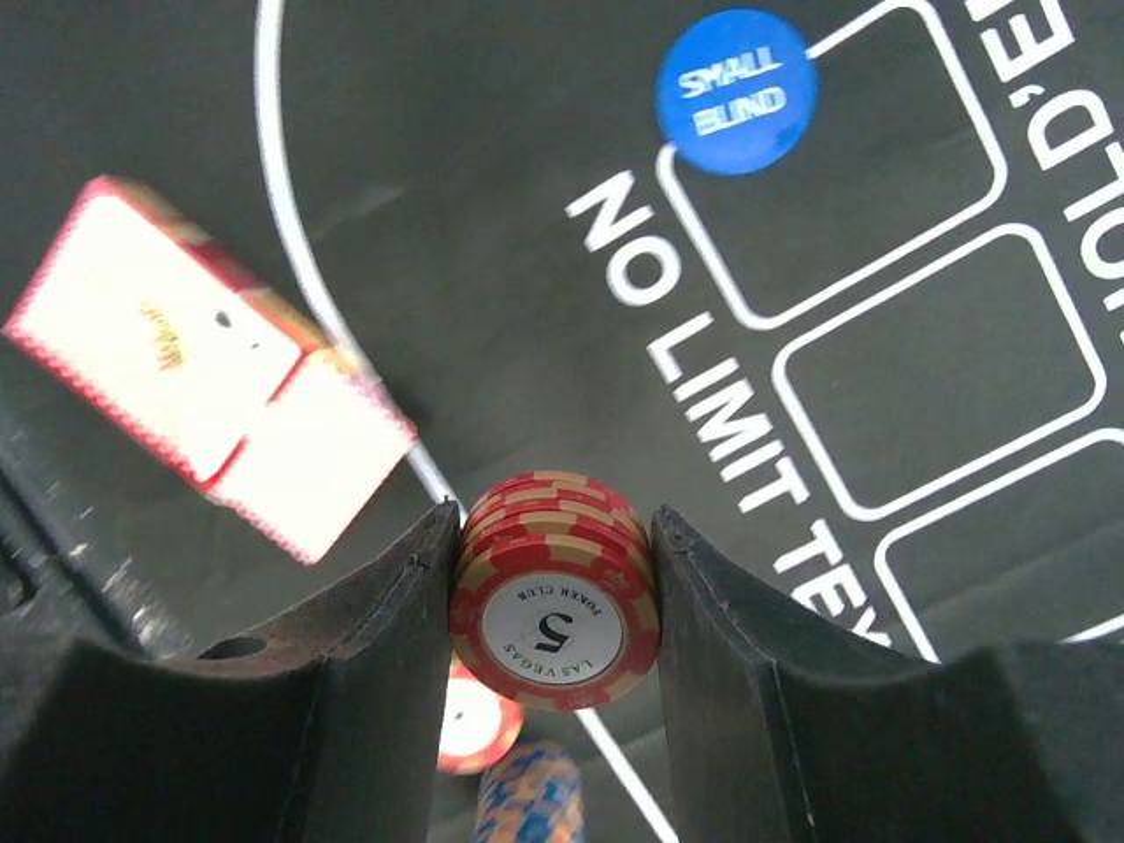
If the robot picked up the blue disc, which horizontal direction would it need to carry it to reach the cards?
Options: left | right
left

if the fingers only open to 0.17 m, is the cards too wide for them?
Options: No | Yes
No

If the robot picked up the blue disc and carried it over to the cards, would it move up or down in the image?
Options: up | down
down

